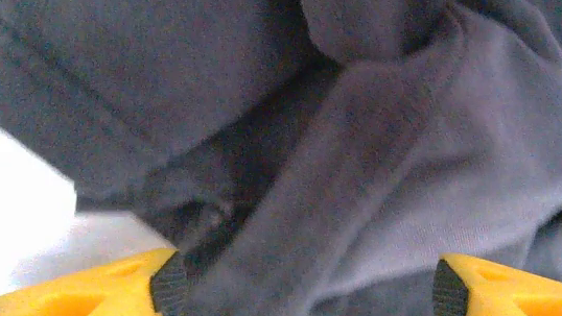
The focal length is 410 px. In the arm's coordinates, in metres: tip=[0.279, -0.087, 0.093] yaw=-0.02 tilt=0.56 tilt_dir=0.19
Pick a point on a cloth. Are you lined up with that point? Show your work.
Cloth: pixel (236, 3)
Where the gripper would land: (210, 160)
Gap right in the picture ≈ 0.011 m
Gap up in the picture ≈ 0.055 m
Picture right, in the arm's axes = (cos(yaw), sin(yaw)) = (cos(-0.02), sin(-0.02)) = (1.000, -0.020)
Picture up, in the arm's axes = (-sin(yaw), cos(yaw)) = (0.020, 1.000)
Move = gap right · picture right + gap up · picture up = 0.011 · (1.000, -0.020) + 0.055 · (0.020, 1.000) = (0.012, 0.055) m
New position = tip + move = (0.279, -0.087) + (0.012, 0.055) = (0.291, -0.032) m
Length of the move = √(0.012² + 0.055²) = 0.056 m
Lined up (within 0.02 m)? 0.056 ≥ 0.02, so no
